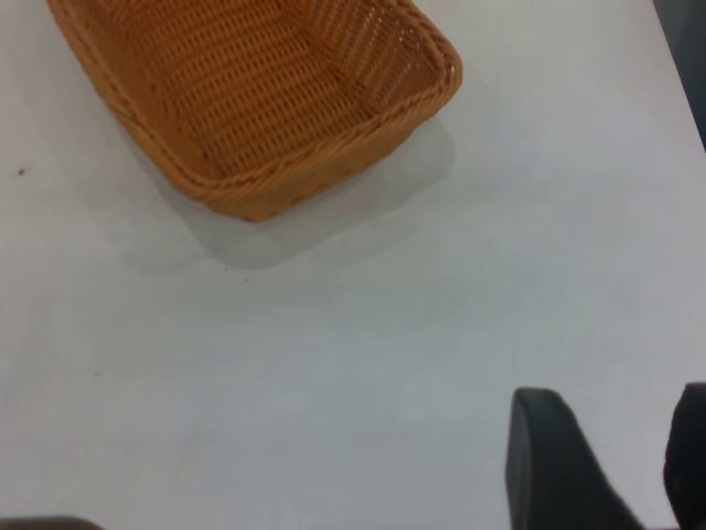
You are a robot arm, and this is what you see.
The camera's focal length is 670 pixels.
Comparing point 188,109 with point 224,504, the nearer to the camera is point 224,504.
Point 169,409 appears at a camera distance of 41.7 centimeters.
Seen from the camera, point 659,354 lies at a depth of 43.9 centimeters.
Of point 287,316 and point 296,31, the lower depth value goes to point 287,316.
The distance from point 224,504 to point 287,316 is 12.2 centimeters.
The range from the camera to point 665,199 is 49.1 centimeters.
